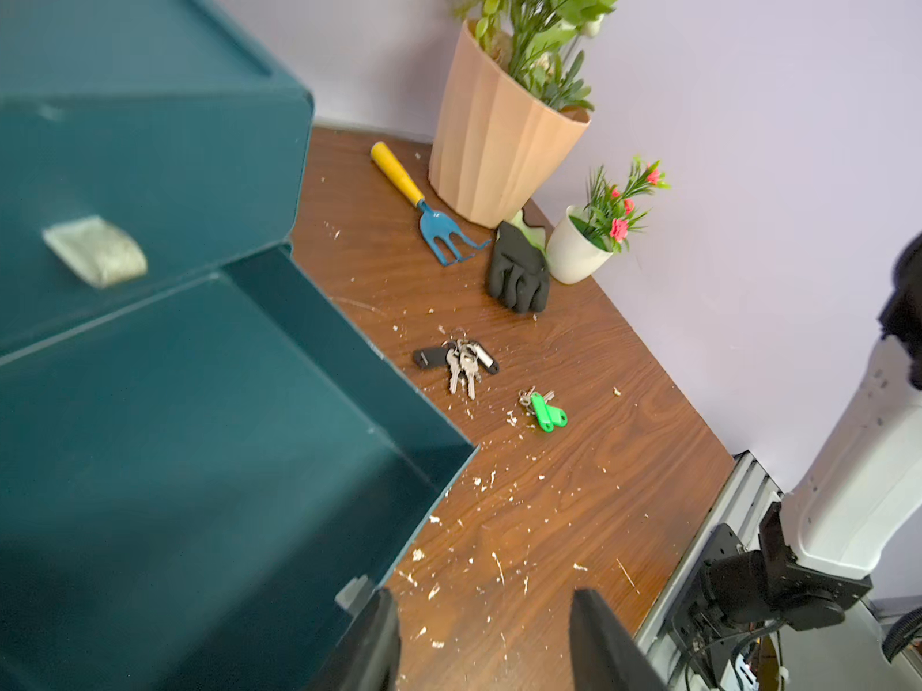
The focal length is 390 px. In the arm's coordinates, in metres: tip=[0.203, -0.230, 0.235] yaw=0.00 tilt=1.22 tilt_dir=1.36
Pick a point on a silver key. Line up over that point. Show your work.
Silver key: pixel (452, 353)
Going straight down, the gripper lands at: (312, 671)
Offset right in the picture ≈ 0.075 m
Offset up in the picture ≈ 0.272 m
Picture right, in the arm's axes = (cos(yaw), sin(yaw)) = (cos(0.00), sin(0.00)) = (1.000, 0.000)
Picture up, in the arm's axes = (-sin(yaw), cos(yaw)) = (0.000, 1.000)
Move = offset right × picture right + offset up × picture up = 0.075 × (1.000, 0.000) + 0.272 × (0.000, 1.000) = (0.075, 0.272) m
Goal = tip + move = (0.203, -0.230) + (0.075, 0.272) = (0.278, 0.042) m
Distance to move = √(0.075² + 0.272²) = 0.282 m
Lined up already (within 0.02 m)? 0.282 ≥ 0.02, so no
